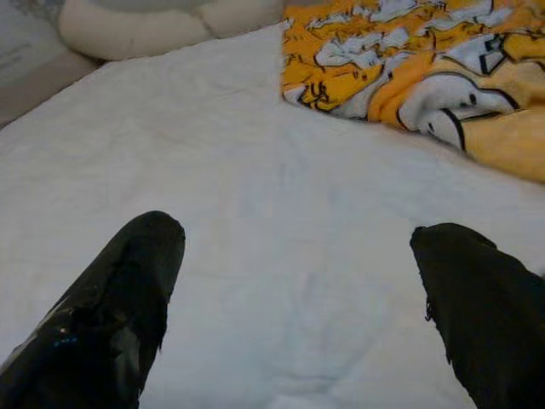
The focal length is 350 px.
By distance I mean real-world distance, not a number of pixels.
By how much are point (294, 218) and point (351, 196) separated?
0.217 feet

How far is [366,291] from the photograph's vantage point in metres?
0.282

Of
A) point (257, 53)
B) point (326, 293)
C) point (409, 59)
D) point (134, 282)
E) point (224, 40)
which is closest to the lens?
point (134, 282)

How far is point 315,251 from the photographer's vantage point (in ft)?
1.066

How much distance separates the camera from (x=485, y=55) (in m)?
0.385

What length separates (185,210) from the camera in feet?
1.397

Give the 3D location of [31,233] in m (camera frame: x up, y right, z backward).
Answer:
(-0.038, -0.317, -0.466)

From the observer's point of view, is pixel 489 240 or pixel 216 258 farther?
pixel 216 258

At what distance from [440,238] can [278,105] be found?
21.35 inches

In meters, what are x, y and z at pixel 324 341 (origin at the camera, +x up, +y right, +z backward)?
(-0.103, 0.042, -0.265)

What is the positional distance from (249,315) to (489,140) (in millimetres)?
289

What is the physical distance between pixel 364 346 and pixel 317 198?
16.9 cm

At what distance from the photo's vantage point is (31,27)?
1.036 metres

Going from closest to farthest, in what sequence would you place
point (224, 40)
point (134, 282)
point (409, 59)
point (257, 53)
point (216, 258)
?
point (134, 282) → point (216, 258) → point (409, 59) → point (257, 53) → point (224, 40)

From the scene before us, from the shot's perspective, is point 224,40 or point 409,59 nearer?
point 409,59

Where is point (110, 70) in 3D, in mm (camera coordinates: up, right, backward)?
(435, -514, -1121)

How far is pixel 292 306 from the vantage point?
28.9 centimetres

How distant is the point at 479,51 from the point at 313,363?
1.253ft

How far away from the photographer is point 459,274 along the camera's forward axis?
0.080 metres

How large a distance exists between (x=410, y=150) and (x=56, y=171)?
1.864ft

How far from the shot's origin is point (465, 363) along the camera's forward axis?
3.01 inches

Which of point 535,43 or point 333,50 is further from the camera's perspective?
point 333,50

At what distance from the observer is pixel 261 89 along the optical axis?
68.1 cm
